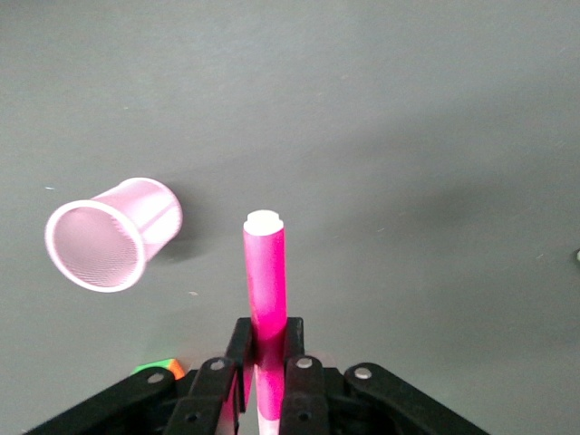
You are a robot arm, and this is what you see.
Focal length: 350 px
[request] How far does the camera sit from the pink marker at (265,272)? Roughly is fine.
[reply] 13cm
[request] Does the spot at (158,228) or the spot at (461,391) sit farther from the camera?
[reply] the spot at (461,391)
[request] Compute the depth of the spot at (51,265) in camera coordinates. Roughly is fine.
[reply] 44cm
